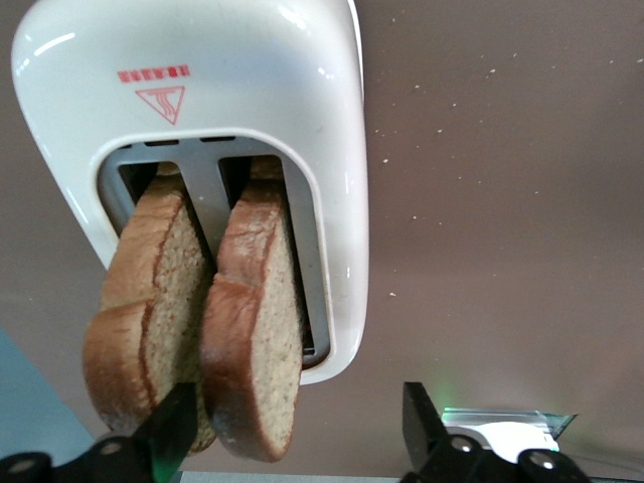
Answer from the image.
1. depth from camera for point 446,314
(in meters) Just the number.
0.440
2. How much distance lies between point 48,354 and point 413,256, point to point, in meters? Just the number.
0.490
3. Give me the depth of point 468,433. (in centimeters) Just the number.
57.8
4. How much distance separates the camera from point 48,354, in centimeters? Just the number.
51.3
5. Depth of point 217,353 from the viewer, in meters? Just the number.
0.126
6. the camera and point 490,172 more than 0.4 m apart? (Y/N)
N
